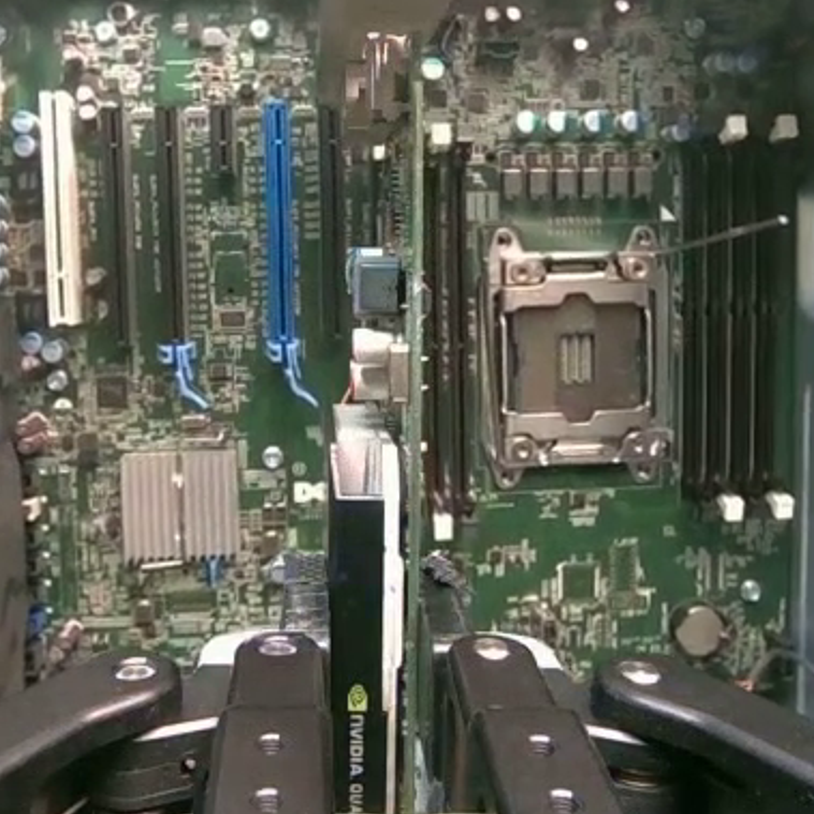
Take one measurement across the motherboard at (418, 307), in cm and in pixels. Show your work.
Real size ~ 30.5 cm
Edges: (13, 307), (787, 307)
Size in pixels = 787 - 13 = 774 px
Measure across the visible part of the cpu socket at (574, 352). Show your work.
Real size ~ 8.4 cm
Edges: (573, 252), (577, 465)
Size in pixels = sqrt((577 - 573)**2 + (465 - 252)**2) = 213 px
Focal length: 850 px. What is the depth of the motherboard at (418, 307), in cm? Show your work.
Distance from the camera = focal length * real size / size in pixels = 850 * 30.5 / 774 = 33.5 cm
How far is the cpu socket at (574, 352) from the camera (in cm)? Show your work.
Distance from the camera = focal length * real size / size in pixels = 850 * 8.4 / 213 = 33.5 cm
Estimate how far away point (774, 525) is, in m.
0.346
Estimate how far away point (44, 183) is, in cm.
31.1
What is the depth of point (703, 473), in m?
0.340
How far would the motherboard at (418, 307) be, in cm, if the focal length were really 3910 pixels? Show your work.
Distance from the camera = focal length * real size / size in pixels = 3910 * 30.5 / 774 = 154.1 cm
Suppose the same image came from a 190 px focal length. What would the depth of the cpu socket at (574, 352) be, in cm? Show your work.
Distance from the camera = focal length * real size / size in pixels = 190 * 8.4 / 213 = 7.5 cm
